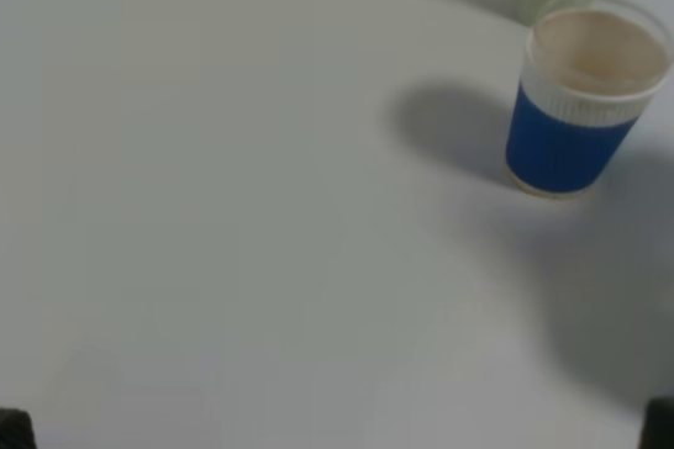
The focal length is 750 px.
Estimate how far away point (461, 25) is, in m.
0.63
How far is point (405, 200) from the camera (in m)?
0.50
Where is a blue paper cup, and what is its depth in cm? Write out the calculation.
Location: (598, 53)
Opposite edges: (522, 69), (633, 124)
Size in the image = sqrt((633 - 522)^2 + (124 - 69)^2) = 124 px
Real size: about 7.1 cm
Distance = focal length * real size / size in the image = 750 * 7.1 / 124 = 42.9 cm
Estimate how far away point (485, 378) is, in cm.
40.9
